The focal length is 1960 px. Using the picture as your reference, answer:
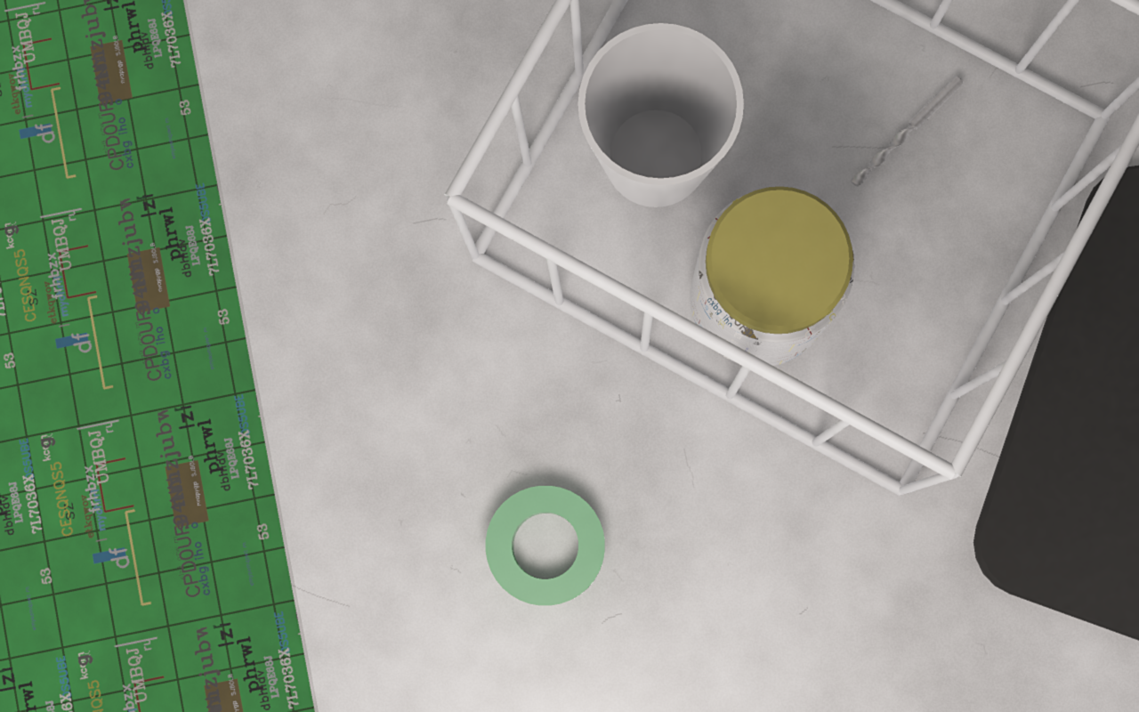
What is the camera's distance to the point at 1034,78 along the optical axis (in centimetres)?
96.4

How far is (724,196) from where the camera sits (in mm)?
968

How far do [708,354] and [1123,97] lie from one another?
231mm

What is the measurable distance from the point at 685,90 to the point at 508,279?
0.13m

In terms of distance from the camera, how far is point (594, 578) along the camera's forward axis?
929 mm

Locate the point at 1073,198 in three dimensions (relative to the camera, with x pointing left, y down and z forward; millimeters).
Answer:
(-248, -77, 964)

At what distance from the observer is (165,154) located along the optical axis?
1924mm

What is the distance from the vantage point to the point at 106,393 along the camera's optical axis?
74.72 inches

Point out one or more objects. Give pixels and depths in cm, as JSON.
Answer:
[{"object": "jar", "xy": [772, 272], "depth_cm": 83.8}, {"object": "cup", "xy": [659, 110], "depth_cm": 97.0}]

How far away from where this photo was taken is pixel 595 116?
2.967ft

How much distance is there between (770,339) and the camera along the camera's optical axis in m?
0.85

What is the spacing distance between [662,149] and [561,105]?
0.05 meters

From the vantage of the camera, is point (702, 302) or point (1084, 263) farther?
point (1084, 263)

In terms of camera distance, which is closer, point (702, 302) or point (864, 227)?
point (702, 302)

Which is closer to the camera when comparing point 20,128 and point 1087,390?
point 1087,390

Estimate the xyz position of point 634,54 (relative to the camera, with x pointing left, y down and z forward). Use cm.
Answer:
(-3.0, -13.7, 89.2)

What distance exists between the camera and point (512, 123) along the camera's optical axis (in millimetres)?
975

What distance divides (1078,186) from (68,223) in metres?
1.25
